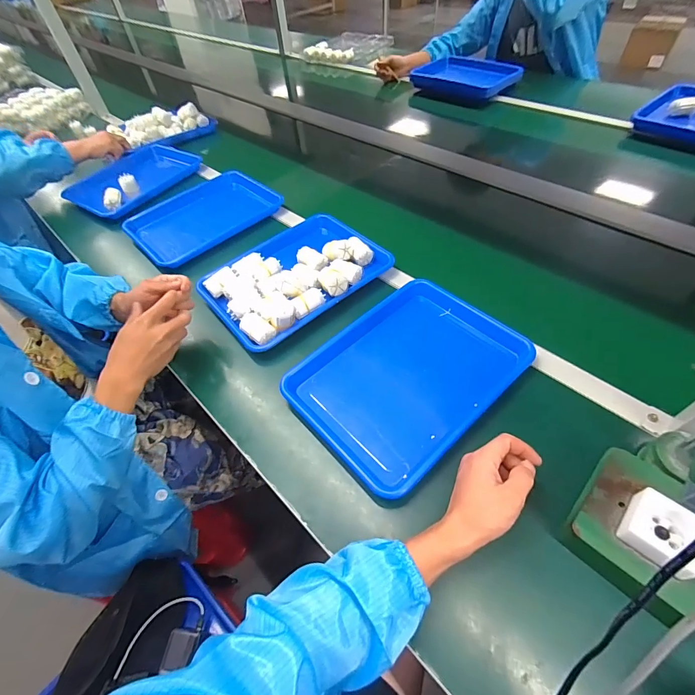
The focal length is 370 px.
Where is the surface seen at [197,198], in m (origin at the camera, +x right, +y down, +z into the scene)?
(-0.403, -0.401, 0.981)

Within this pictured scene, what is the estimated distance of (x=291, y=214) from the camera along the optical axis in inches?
35.75

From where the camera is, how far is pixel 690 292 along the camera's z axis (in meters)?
1.259

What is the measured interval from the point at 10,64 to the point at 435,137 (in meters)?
2.184

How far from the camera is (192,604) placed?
68.8 centimetres

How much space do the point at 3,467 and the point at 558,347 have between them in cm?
87.1

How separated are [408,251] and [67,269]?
771 millimetres

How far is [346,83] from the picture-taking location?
1802 millimetres

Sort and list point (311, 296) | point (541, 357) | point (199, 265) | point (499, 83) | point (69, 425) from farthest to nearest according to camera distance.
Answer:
point (499, 83), point (199, 265), point (311, 296), point (541, 357), point (69, 425)

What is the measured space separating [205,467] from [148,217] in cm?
65.1

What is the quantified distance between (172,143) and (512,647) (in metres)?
1.528

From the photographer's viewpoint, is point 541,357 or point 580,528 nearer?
point 580,528

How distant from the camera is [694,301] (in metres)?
1.253

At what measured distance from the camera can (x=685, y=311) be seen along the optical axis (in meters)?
1.290

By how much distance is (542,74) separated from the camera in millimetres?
1435

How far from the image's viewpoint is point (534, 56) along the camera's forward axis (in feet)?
4.622

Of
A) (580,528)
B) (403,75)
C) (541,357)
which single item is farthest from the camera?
(403,75)

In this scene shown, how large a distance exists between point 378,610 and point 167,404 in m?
0.682

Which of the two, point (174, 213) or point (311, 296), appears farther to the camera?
point (174, 213)

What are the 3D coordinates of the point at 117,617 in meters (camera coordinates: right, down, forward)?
(-0.416, 0.488, 0.662)

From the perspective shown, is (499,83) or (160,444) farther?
(499,83)

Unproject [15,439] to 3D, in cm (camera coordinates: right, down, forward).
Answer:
(-42.9, 11.9, 47.4)

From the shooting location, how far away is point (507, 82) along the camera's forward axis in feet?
4.143
